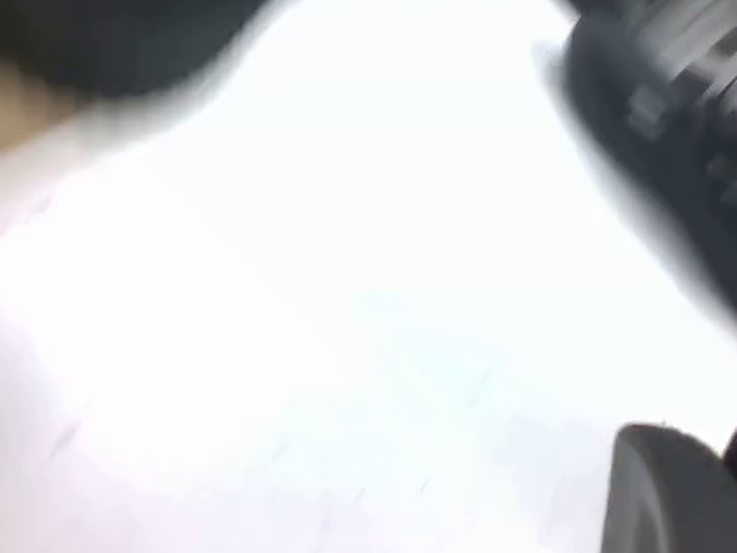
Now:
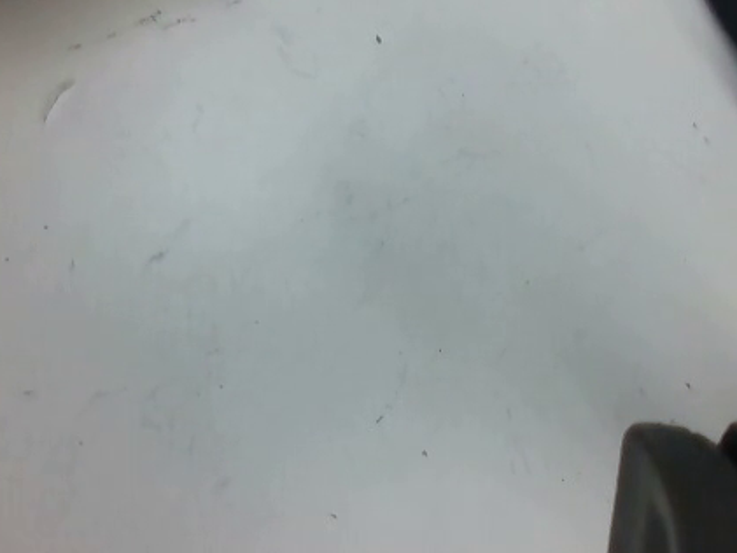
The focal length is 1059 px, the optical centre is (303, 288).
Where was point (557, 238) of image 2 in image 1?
[461, 378]
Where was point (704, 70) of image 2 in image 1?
[582, 198]
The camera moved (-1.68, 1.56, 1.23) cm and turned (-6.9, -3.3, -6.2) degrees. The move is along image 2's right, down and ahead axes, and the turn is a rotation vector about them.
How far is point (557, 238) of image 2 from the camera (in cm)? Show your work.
In image 1: (461, 378)
Lens distortion: small
With the camera's turn undone = (461, 378) rotated by (6.9, 3.3, 6.2) degrees = (519, 271)
Disparity in x = 519 - 557 = -38 px
Pixels from centre = 519 - 303 = 216 px
Depth = (focal length × move right - pixels from centre × move ahead) / disparity = (1059 × (-1.68) - 216 × 1.23) / (-38) = (-1779.12 - 265.68) / (-38) = -2044.8 / (-38) = 53.8 cm
